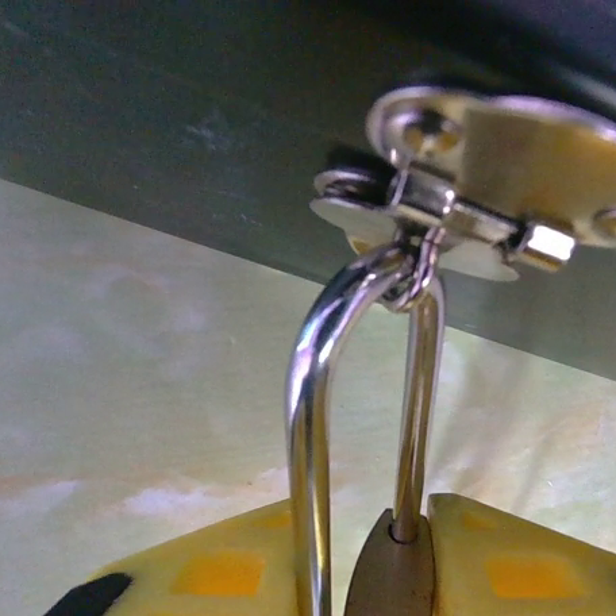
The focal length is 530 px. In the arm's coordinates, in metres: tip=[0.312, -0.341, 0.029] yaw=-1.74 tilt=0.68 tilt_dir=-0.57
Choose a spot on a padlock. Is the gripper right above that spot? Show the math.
Padlock: at (391, 595)
Where the gripper would land: (373, 489)
Offset right in the image ~ -0.003 m
Offset up in the image ~ -0.010 m
Image right, in the arm's axes = (cos(yaw), sin(yaw)) = (cos(-1.74), sin(-1.74)) = (-0.168, -0.986)
Image up, in the arm's axes = (-sin(yaw), cos(yaw)) = (0.986, -0.168)
Move = offset right * image right + offset up * image up = -0.003 * (-0.168, -0.986) + (-0.010) * (0.986, -0.168) = (-0.009, 0.005) m
Goal = tip + move = (0.312, -0.341) + (-0.009, 0.005) = (0.303, -0.336) m
Distance to move = sqrt((-0.009)**2 + 0.005**2) = 0.010 m
Lined up (within 0.02 m)? 0.010 < 0.02, so yes
